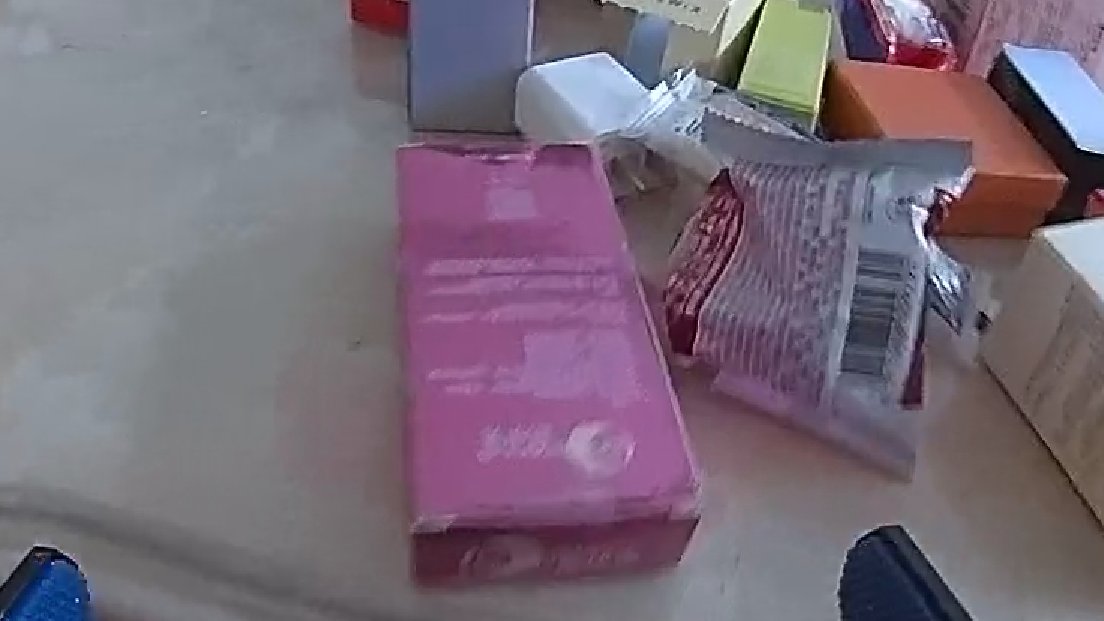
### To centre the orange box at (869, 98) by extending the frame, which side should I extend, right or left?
right

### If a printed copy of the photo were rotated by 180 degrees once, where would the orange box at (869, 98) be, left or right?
left

